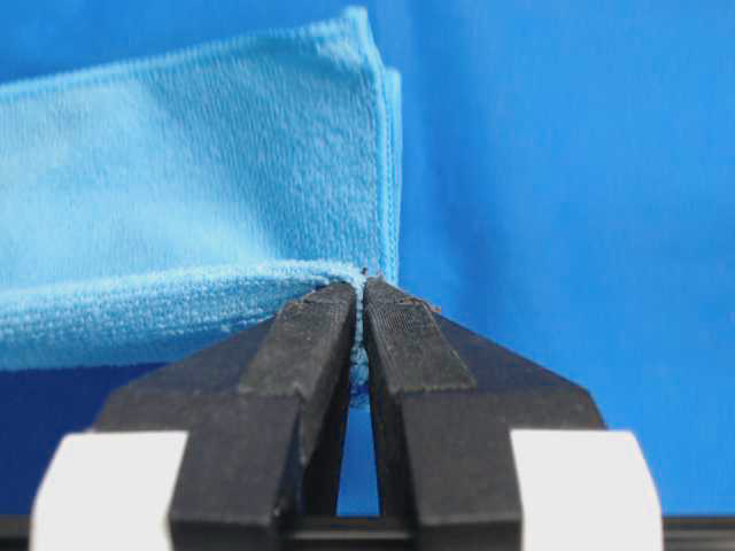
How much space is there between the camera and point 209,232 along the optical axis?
0.20 m

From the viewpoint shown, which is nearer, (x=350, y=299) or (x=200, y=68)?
(x=350, y=299)

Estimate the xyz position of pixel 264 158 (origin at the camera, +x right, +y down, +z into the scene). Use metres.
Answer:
(-0.024, -0.030, 0.199)

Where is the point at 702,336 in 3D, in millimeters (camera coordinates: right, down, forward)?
(92, 17, 191)

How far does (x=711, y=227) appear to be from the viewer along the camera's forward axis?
200 mm

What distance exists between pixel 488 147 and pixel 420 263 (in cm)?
3.9

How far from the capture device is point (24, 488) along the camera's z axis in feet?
0.63

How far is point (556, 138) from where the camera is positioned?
208mm

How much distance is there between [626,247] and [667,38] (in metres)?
0.07

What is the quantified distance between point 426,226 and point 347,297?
66 mm

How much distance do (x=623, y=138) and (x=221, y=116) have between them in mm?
114

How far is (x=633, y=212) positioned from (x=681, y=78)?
0.04m

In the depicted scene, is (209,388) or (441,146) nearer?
(209,388)

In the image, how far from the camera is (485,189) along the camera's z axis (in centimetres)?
20.4

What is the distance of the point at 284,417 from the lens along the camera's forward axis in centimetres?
8.5

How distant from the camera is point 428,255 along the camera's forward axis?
7.85 inches

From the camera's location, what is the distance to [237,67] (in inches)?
7.99

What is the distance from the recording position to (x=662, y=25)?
8.50 inches

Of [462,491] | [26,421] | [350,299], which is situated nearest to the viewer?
[462,491]

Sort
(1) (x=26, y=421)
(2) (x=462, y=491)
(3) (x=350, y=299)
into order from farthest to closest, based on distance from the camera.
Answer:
(1) (x=26, y=421) > (3) (x=350, y=299) > (2) (x=462, y=491)

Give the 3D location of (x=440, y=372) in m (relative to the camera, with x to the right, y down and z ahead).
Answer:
(0.012, 0.014, 0.100)
